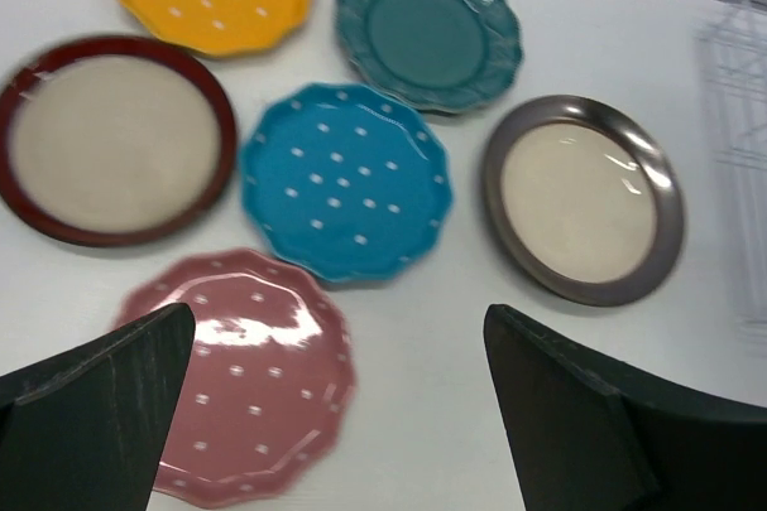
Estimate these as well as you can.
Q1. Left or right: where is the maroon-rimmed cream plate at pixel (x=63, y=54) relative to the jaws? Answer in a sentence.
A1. Relative to the gripper, the maroon-rimmed cream plate at pixel (x=63, y=54) is on the left.

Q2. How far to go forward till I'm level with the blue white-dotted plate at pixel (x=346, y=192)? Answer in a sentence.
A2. Looking down the gripper's axis, the fingertips are behind the blue white-dotted plate at pixel (x=346, y=192) by 256mm.

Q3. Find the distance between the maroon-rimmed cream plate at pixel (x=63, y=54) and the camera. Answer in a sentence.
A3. The estimated depth of the maroon-rimmed cream plate at pixel (x=63, y=54) from the camera is 429mm.

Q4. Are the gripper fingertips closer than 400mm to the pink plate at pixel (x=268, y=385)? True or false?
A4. True.

